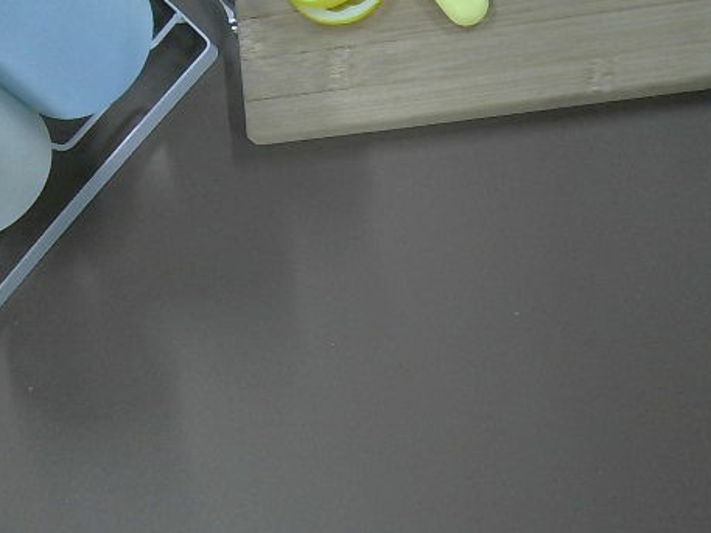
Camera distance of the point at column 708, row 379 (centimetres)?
36.6
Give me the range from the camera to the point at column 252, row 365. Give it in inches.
15.8
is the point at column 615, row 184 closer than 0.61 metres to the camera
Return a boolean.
true
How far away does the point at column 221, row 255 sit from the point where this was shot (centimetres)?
40.7
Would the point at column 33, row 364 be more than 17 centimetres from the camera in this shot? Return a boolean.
true
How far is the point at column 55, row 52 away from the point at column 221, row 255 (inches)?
5.6
